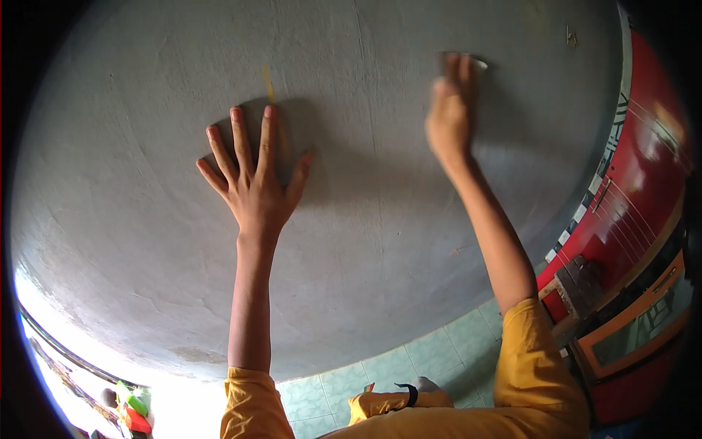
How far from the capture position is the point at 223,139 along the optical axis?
21.9cm

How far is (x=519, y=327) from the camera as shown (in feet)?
0.705

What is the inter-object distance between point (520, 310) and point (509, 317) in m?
0.020

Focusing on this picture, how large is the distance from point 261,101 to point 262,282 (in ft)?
0.761

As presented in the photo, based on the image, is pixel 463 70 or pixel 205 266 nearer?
pixel 463 70

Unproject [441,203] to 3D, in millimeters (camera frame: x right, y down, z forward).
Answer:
(177, -50, 441)

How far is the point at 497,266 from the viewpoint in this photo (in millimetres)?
288

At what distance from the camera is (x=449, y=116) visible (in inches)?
10.20

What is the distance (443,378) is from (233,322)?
4.376ft

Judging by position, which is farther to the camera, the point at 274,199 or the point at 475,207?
the point at 475,207

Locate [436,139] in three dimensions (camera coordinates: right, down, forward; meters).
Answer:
(0.115, -0.126, 0.289)

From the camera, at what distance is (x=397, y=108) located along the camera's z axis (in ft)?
0.895

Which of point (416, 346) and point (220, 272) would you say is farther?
point (416, 346)

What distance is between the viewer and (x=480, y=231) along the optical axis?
0.303 m

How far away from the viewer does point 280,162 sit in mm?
268

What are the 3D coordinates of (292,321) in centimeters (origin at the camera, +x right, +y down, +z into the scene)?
(-18.4, 27.3, 59.7)

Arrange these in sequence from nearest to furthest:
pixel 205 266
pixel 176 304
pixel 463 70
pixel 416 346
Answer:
pixel 463 70 → pixel 205 266 → pixel 176 304 → pixel 416 346

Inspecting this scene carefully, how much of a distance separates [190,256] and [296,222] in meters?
0.207

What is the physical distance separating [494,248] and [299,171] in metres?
0.295

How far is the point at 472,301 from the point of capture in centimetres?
118.0

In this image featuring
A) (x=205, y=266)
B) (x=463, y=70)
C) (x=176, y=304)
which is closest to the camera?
(x=463, y=70)

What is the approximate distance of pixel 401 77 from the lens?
0.242 meters

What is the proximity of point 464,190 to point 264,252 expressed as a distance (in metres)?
0.293
